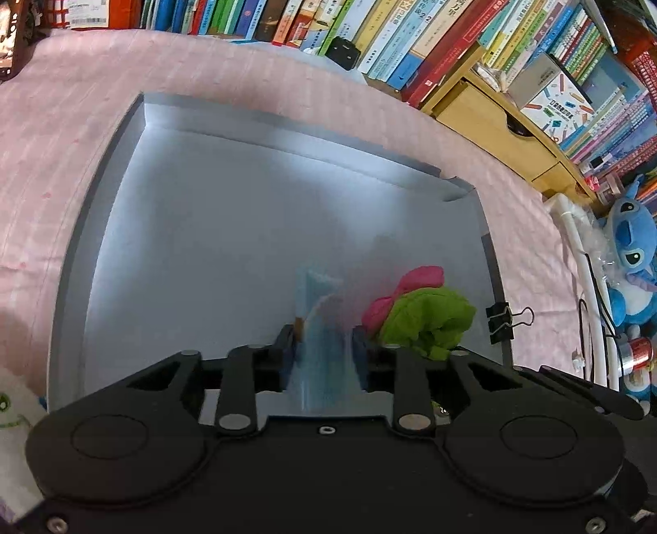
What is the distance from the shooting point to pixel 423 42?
0.294 metres

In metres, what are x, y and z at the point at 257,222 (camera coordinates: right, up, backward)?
(-0.044, 0.023, -0.189)

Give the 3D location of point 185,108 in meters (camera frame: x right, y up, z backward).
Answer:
(-0.096, 0.102, -0.174)

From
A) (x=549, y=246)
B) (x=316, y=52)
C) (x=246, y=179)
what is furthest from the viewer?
(x=549, y=246)

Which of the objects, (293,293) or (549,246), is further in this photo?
(549,246)

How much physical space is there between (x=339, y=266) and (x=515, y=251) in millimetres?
253

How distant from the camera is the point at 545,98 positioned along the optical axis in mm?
298

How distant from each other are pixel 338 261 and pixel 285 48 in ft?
0.914

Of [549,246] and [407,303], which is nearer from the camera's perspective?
[407,303]

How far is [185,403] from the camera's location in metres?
0.066

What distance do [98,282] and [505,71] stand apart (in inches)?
20.33

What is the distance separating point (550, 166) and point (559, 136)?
0.059 metres

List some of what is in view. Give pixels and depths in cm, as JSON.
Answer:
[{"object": "folded cloth", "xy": [316, 295], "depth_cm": 15.8}]

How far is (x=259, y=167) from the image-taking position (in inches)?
8.05

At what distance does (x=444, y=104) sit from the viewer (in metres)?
0.333

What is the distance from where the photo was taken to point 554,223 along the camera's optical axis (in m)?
0.424

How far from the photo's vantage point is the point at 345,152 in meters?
0.225

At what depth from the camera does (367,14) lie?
27.3cm
